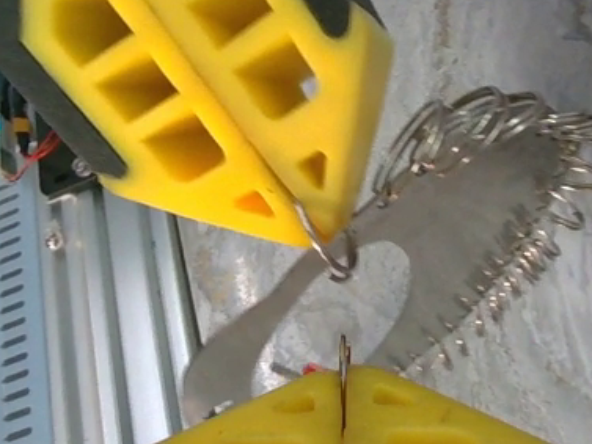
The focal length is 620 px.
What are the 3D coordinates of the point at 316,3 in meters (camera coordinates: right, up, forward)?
(0.003, 0.031, 0.085)

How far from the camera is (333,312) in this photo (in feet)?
1.086

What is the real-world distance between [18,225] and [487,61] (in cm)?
31.9

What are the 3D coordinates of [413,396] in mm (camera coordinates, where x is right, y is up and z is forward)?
(16, -23, 82)

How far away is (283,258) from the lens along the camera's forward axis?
35.0cm

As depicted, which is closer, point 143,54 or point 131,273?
point 143,54

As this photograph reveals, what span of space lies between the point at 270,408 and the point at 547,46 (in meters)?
0.320

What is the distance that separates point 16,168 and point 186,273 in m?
0.147

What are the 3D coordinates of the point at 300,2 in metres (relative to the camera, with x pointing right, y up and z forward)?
(0.001, 0.031, 0.085)

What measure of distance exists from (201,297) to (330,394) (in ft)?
0.928

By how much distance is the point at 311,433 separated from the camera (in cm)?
7.4

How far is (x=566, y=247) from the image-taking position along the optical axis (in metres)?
0.302

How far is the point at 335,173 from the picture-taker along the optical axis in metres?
0.098

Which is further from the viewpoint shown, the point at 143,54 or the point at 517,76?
the point at 517,76

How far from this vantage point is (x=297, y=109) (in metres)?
0.093

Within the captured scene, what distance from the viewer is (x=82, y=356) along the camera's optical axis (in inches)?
14.69

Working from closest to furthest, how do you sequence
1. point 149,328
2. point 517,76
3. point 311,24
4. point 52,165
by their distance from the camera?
point 311,24 → point 517,76 → point 149,328 → point 52,165

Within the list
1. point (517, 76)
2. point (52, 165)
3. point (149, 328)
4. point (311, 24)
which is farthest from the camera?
point (52, 165)

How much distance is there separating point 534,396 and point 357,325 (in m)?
0.092

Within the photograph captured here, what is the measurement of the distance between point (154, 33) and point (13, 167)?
0.374 m

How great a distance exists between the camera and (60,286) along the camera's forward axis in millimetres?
393

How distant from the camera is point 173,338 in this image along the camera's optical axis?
1.178 ft

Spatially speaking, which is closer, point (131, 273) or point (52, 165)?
point (131, 273)
